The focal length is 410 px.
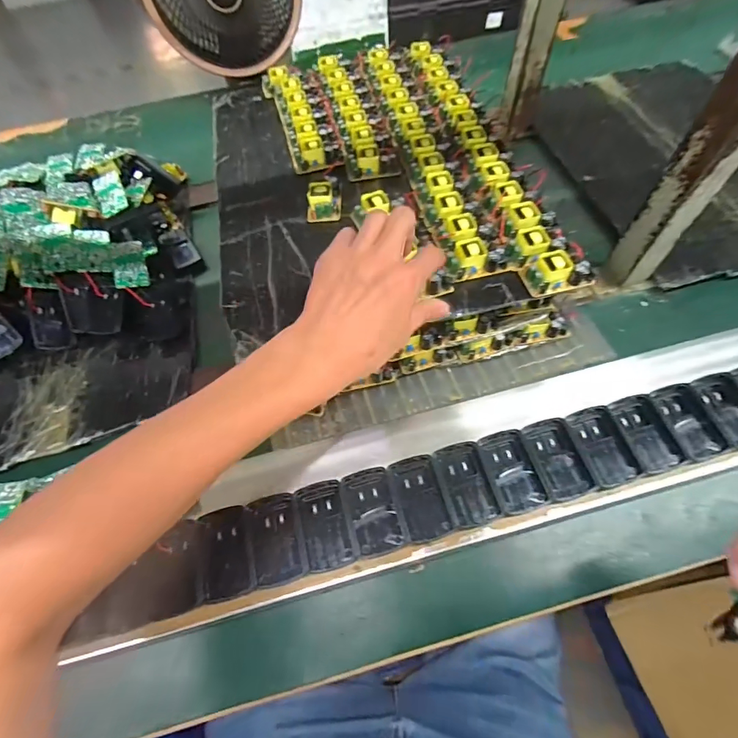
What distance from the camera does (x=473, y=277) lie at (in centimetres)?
41.5

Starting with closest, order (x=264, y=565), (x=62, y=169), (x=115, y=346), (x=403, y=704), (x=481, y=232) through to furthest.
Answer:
(x=264, y=565)
(x=481, y=232)
(x=403, y=704)
(x=115, y=346)
(x=62, y=169)

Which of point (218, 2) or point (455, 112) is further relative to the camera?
point (218, 2)

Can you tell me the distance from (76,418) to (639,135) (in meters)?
0.885

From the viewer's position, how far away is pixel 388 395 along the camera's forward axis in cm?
46.2

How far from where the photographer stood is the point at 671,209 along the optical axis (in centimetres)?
42.0

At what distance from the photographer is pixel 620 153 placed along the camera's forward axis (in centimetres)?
62.7

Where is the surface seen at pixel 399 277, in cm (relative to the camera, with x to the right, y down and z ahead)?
(2.2, -6.5, 29.2)

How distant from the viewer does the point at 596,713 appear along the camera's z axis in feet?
2.795

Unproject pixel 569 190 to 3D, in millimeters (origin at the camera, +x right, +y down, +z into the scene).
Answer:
(302, -269, 620)

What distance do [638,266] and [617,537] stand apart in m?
0.309

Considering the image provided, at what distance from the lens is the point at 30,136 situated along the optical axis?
2.466ft

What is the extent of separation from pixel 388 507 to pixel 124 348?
38.9 centimetres

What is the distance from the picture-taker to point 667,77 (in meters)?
0.723

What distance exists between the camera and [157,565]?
34.3 centimetres

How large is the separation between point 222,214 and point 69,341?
0.828 ft

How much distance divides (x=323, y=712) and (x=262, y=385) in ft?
1.325

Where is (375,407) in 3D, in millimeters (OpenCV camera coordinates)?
(7, 42, 455)

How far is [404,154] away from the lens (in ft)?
1.626

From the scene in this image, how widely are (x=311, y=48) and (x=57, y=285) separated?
200.5cm

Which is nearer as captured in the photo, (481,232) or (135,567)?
(135,567)

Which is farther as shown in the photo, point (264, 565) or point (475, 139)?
point (475, 139)

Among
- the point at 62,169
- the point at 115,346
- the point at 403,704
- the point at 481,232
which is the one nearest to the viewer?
the point at 481,232
